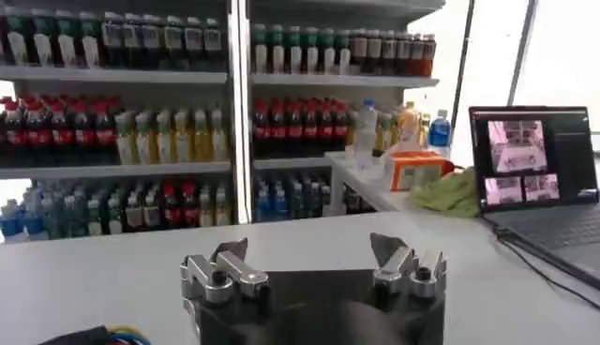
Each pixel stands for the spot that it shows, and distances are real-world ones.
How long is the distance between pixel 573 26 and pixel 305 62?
7.357 ft

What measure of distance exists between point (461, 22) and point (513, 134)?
1.592 meters

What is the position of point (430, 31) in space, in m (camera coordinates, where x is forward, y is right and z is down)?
(1.867, 0.770, -0.889)

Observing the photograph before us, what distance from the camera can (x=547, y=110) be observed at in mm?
731

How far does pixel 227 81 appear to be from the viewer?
1.217 m

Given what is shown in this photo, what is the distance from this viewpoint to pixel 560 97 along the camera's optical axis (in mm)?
2397

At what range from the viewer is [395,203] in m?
0.752

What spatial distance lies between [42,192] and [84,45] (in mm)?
679

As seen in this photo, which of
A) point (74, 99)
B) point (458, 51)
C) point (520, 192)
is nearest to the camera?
point (520, 192)

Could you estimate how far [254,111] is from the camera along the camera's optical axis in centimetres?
130.8

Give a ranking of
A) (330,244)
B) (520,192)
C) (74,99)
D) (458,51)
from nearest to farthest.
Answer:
(330,244)
(520,192)
(74,99)
(458,51)

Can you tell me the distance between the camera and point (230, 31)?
1135 mm

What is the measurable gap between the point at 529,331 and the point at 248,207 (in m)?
1.057

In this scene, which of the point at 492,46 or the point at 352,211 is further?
the point at 492,46

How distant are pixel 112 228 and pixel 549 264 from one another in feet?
4.652

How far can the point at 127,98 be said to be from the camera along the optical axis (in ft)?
4.751

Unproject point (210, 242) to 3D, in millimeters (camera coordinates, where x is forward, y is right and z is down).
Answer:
(545, -164, 113)

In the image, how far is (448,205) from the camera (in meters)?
0.688

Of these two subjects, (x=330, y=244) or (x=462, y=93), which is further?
(x=462, y=93)

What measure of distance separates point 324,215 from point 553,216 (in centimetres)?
92.2

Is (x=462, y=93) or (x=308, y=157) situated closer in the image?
(x=308, y=157)

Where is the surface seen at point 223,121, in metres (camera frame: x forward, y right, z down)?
(1.296, -0.335, -0.237)

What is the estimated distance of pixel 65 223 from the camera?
48.32 inches
